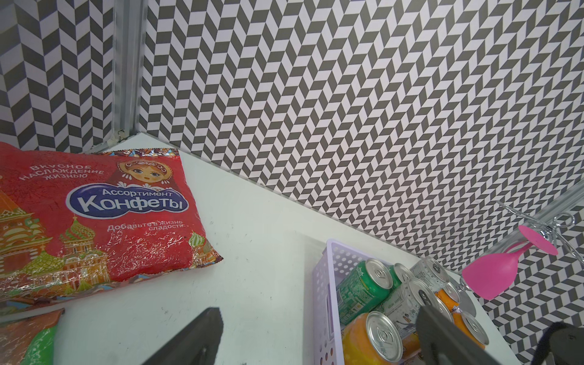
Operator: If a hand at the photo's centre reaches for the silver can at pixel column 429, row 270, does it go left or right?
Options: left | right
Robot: right
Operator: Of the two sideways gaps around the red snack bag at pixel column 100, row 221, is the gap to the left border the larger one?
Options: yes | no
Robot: no
